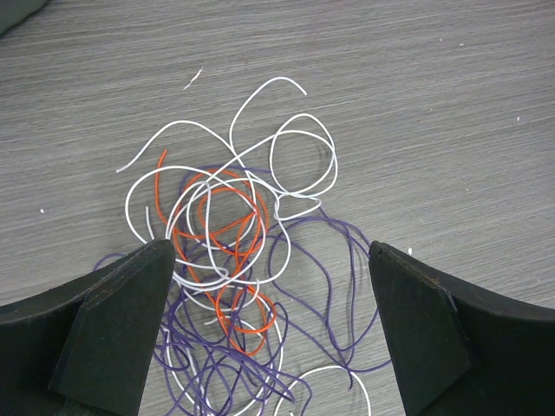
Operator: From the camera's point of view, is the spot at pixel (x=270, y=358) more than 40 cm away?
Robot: No
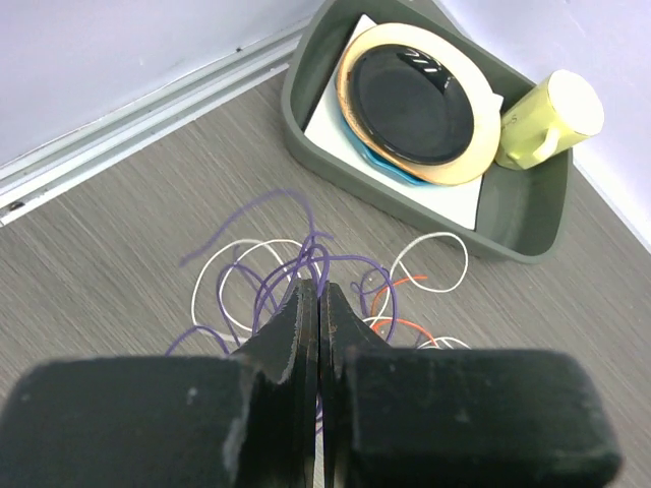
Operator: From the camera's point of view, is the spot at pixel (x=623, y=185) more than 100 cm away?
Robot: No
